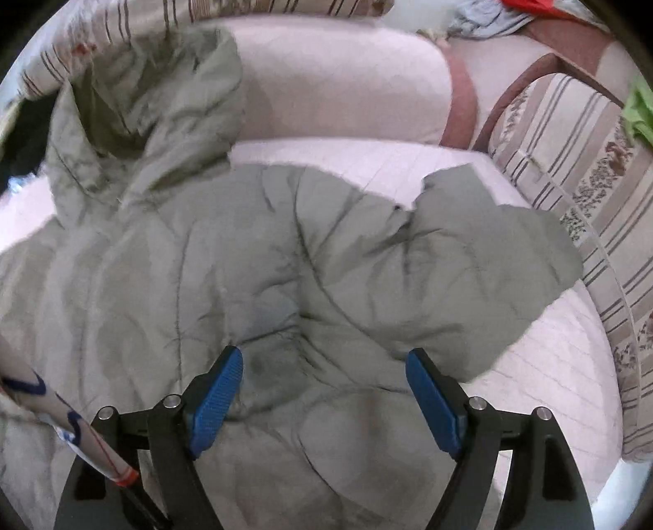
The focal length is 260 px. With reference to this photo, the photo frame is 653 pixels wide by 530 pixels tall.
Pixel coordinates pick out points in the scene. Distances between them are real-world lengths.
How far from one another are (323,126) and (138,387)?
1.317ft

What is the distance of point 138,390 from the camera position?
10.0cm

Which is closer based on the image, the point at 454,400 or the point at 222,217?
the point at 454,400

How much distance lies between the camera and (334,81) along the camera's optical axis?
31.3cm

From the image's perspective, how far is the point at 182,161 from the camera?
0.642 ft

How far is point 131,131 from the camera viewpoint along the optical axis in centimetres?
22.7

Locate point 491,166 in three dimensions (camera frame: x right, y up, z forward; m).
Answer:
(0.350, 0.217, 0.431)

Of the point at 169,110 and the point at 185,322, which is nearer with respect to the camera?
the point at 185,322

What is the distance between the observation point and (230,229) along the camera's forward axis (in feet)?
0.61

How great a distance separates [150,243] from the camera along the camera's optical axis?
16.7 cm

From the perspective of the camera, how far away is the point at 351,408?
0.13 meters

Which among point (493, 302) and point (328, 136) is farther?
point (328, 136)

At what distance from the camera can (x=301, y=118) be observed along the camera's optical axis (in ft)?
1.13

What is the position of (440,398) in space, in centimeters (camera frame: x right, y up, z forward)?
(4.0, -4.6, 7.4)

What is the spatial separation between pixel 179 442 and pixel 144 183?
22.4 cm

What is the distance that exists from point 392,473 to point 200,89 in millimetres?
348

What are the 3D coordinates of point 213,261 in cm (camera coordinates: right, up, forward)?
(-7.9, 0.3, 16.8)

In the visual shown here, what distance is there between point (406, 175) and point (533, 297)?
0.744 feet

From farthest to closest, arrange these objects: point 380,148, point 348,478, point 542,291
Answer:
point 380,148 > point 542,291 > point 348,478

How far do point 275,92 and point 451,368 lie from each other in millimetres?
390

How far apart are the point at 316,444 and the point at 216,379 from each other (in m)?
0.07

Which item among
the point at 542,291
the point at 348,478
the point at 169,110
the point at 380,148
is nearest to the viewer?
the point at 348,478

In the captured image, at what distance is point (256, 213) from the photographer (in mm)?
195
